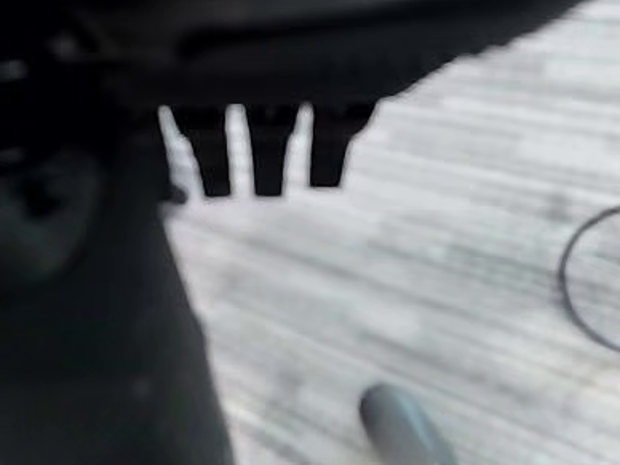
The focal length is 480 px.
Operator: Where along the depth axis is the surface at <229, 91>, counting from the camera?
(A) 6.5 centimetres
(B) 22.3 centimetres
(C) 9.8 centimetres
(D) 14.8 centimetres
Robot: (A) 6.5 centimetres
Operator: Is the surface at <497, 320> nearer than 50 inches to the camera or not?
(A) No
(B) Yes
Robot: (B) Yes
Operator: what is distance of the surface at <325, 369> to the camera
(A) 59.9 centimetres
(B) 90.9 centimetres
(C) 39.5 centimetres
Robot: (A) 59.9 centimetres
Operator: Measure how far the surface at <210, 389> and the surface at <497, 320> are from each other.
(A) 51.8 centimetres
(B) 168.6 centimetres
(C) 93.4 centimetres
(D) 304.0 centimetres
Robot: (A) 51.8 centimetres
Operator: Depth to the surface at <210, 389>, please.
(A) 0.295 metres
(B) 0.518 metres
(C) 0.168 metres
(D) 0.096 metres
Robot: (D) 0.096 metres
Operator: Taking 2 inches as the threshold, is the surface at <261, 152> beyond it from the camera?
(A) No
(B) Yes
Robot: (B) Yes
